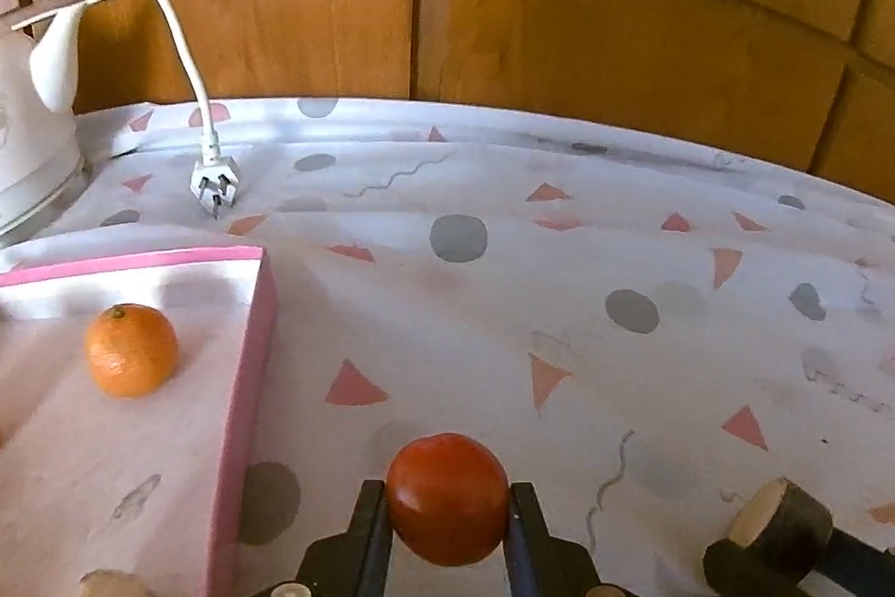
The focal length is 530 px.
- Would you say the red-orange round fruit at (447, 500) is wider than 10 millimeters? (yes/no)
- Yes.
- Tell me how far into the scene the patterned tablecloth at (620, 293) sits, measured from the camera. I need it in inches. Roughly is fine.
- I'd say 11 inches.
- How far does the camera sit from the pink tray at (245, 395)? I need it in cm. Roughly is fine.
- Roughly 18 centimeters.
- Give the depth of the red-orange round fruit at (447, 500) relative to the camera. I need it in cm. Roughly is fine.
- Depth: 11 centimeters.
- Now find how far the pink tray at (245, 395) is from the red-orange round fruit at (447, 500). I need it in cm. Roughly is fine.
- 10 centimeters or so.
